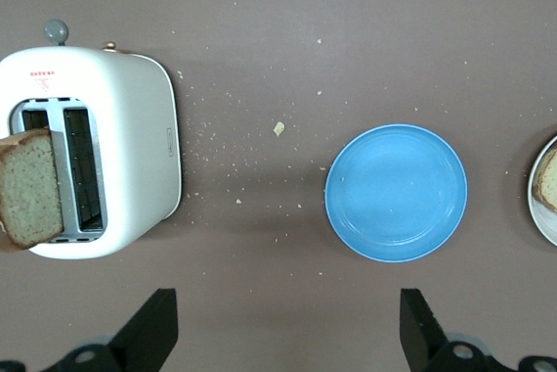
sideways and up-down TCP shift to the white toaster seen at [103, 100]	Left: 7.8 inches, then up: 3.8 inches.
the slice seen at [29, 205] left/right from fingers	Left: 10.0 inches.
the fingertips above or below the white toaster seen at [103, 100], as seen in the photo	Below.
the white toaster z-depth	14.7 inches.
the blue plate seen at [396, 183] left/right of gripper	Right.
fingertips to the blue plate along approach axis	14.9 inches.
